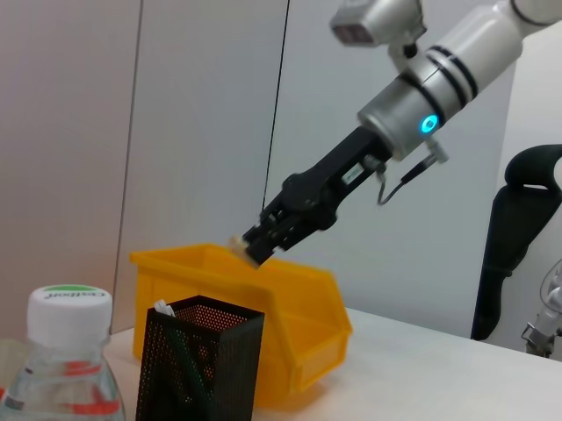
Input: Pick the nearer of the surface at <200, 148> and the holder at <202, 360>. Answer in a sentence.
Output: When the surface at <200, 148> and the holder at <202, 360> are compared by distance to the camera, the closer is the holder at <202, 360>.
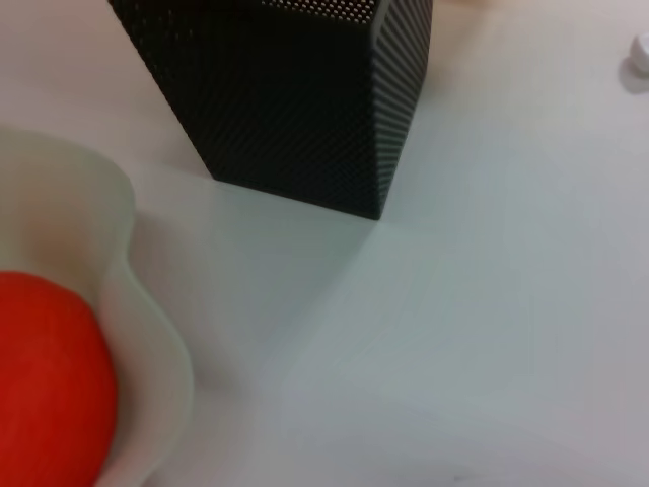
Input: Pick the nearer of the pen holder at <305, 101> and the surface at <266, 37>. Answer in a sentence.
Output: When the pen holder at <305, 101> and the surface at <266, 37> are compared by distance to the camera, the closer is the surface at <266, 37>.
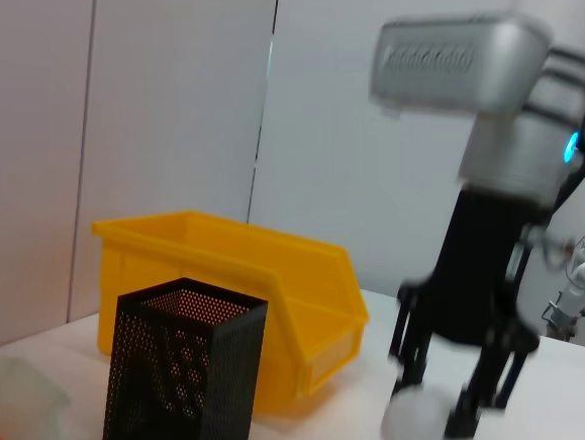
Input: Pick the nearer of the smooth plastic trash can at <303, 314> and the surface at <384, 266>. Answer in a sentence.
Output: When the smooth plastic trash can at <303, 314> and the surface at <384, 266> are compared by distance to the camera, the closer is the smooth plastic trash can at <303, 314>.
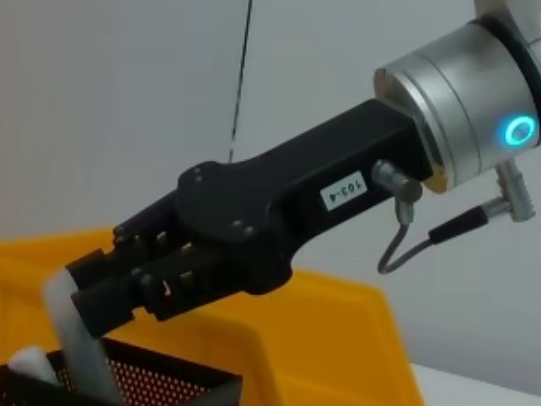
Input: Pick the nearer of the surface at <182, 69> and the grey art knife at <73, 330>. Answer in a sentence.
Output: When the surface at <182, 69> and the grey art knife at <73, 330> are compared by distance to the camera, the closer is the grey art knife at <73, 330>.
